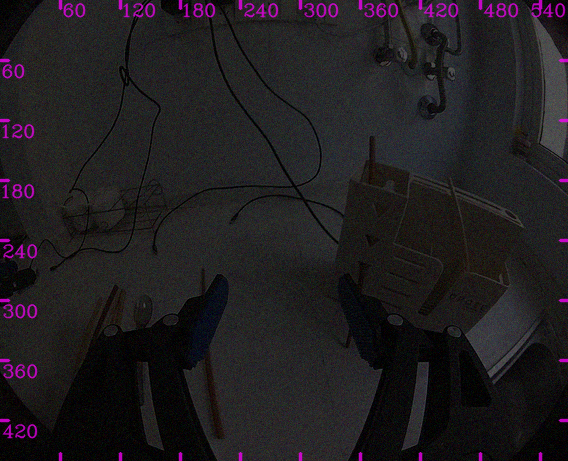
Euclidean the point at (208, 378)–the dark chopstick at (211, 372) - 0.008 metres.
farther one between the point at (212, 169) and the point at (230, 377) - The point at (212, 169).
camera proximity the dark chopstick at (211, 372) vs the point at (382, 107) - The dark chopstick at (211, 372).
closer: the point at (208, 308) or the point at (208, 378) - The point at (208, 308).
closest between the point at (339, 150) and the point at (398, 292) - The point at (398, 292).
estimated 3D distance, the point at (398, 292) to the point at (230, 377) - 0.208 metres.
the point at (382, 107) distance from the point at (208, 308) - 0.503 metres.
